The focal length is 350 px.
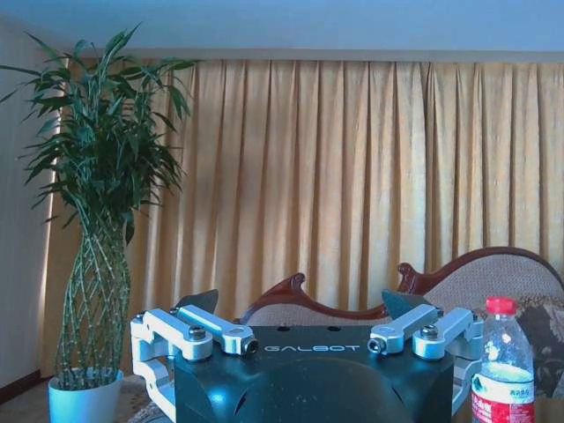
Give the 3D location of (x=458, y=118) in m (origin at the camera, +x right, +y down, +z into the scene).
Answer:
(1.215, -0.677, 2.392)

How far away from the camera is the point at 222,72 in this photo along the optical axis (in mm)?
2486

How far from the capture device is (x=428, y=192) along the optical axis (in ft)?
7.681

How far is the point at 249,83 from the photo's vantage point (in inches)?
97.25

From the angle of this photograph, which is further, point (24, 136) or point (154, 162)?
point (24, 136)

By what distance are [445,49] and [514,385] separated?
2.273 m

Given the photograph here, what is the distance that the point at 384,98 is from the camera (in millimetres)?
2407

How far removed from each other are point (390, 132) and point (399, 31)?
0.643 meters

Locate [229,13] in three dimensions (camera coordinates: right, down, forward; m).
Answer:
(-0.288, -1.082, 1.841)

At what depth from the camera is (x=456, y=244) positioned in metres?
2.354

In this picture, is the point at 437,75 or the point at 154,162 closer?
the point at 154,162

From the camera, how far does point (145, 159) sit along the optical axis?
1736mm

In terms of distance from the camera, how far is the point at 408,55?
2.289 meters

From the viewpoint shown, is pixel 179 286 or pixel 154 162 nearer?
pixel 154 162

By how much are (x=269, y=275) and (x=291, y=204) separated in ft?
1.669

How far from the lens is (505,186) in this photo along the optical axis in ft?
7.669

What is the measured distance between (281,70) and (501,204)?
1776mm

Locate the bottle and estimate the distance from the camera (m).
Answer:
[501, 370], 0.403 m
